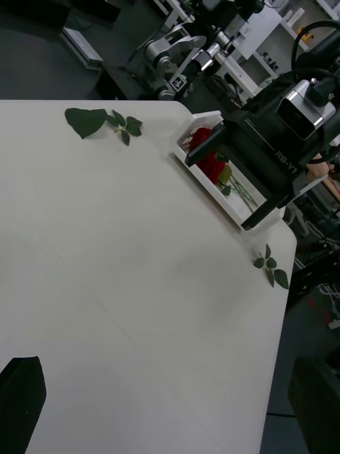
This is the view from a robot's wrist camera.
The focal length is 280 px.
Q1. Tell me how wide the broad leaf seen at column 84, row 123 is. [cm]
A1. 7.1 centimetres

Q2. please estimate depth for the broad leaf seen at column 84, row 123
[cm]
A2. 59.1 centimetres

